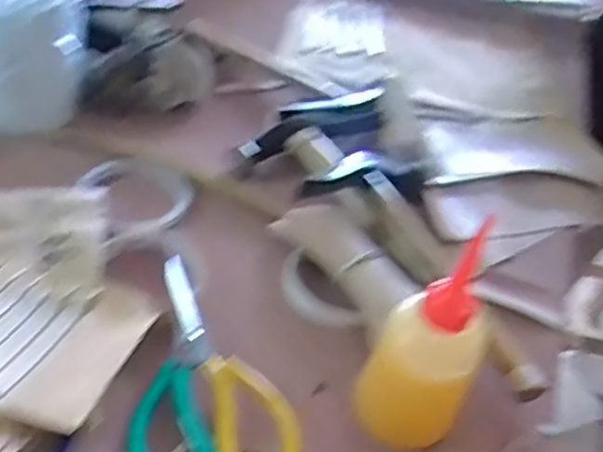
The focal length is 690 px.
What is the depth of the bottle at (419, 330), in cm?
41.0
